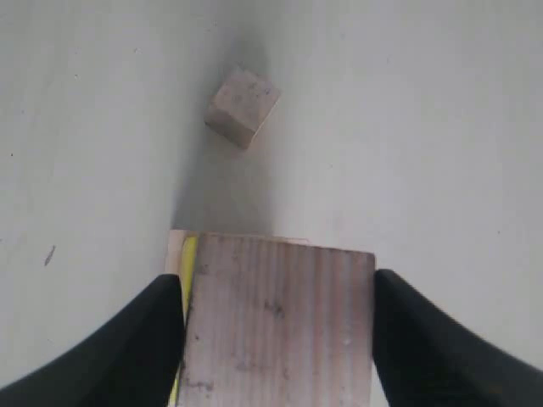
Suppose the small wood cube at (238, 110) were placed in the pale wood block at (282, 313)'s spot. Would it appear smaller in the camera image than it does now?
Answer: no
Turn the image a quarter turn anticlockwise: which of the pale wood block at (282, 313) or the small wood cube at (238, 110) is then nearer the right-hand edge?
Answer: the pale wood block
